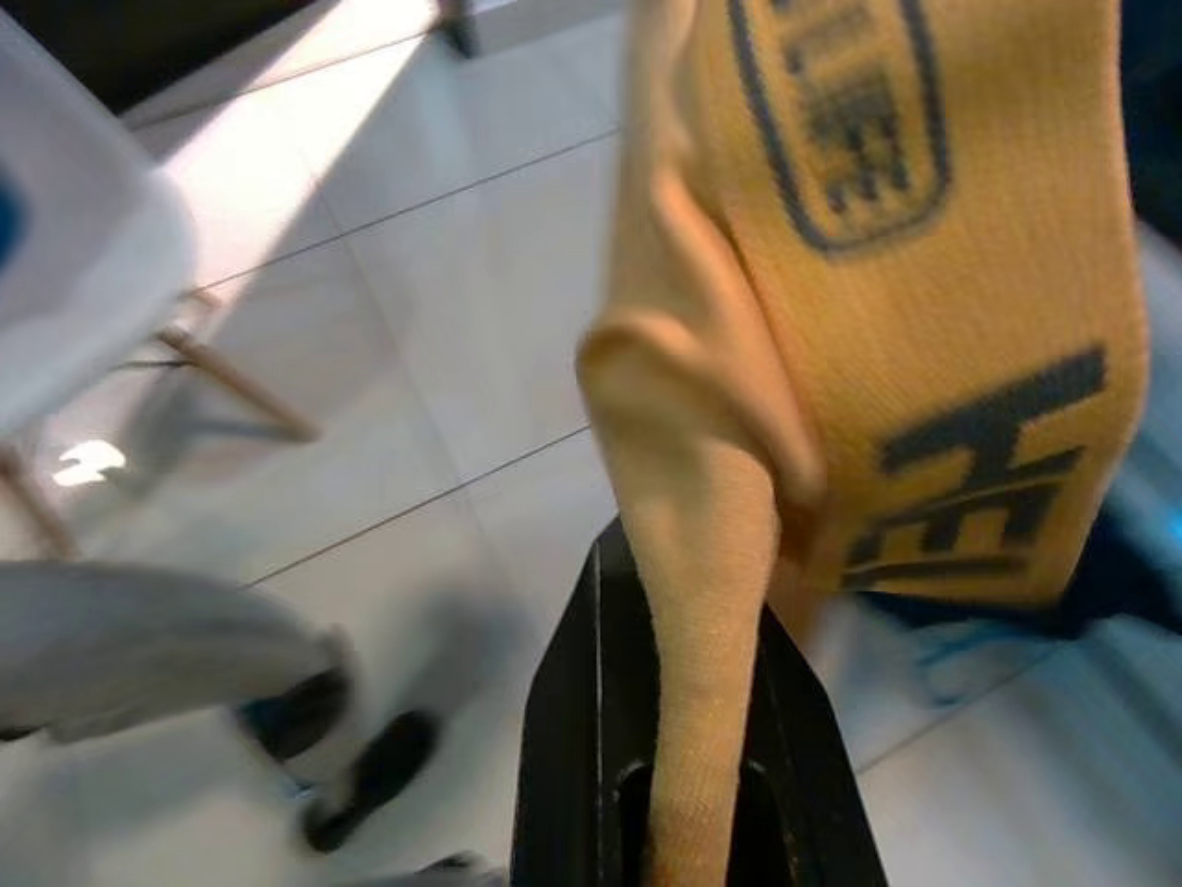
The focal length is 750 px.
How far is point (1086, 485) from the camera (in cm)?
9.2
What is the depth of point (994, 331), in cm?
7.4
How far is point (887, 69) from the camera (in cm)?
7.4
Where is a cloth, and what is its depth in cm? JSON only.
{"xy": [713, 608], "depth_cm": 6.8}
